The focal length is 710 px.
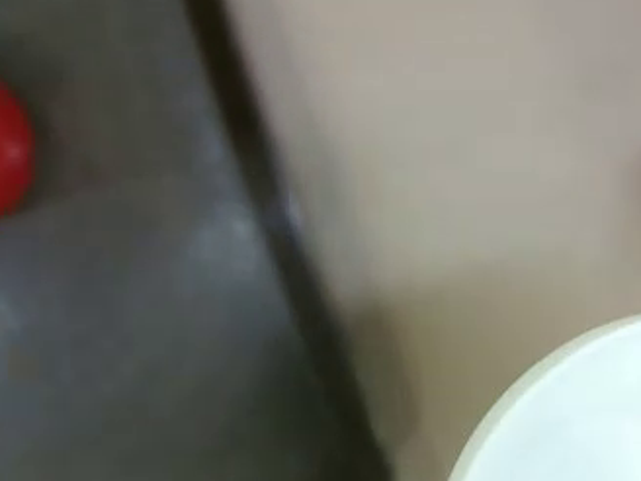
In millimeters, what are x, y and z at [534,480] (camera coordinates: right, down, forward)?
(48, 54, 149)

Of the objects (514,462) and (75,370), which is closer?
(514,462)

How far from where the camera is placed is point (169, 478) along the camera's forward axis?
29.1 centimetres

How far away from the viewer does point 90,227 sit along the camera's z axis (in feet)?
0.920

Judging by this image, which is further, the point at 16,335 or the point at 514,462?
the point at 16,335

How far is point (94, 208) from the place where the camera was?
28.0cm

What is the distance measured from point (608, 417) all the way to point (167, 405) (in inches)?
7.61

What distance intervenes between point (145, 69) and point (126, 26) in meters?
0.021

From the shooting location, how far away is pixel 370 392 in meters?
0.293

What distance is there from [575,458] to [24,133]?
0.756ft

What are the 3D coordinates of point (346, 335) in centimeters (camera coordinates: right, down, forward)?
(1.1, 3.9, 29.3)

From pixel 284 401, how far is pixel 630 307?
16.2 cm

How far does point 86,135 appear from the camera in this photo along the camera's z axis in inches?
10.97

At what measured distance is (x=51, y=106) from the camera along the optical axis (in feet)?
0.907

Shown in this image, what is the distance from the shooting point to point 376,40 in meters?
0.299

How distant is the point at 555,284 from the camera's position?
30.4 cm

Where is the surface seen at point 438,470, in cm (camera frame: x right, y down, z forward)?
(5.1, 10.1, 29.7)

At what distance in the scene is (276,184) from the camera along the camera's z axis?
278 millimetres

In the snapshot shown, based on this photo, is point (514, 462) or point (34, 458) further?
point (34, 458)

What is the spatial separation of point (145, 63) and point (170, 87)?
0.015 m

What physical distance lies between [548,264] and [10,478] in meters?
0.261
